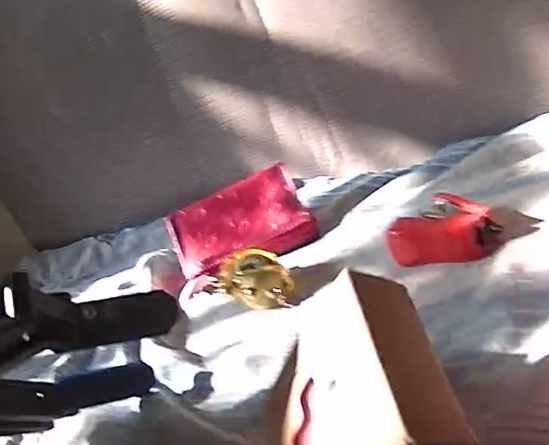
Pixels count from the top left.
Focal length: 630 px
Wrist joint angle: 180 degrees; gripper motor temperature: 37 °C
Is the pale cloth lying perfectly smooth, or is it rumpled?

The cloth is rumpled.

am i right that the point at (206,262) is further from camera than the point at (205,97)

no

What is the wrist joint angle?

180 degrees

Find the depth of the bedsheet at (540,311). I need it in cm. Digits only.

22.0

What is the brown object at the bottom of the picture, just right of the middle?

It is a box that looks like cardboard.

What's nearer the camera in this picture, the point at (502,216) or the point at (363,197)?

point at (502,216)

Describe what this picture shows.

A black gripper reaches in from the left over a sunlit, pale cloth holding a shiny pink box, a gold-coloured item, a red item and a brown box.

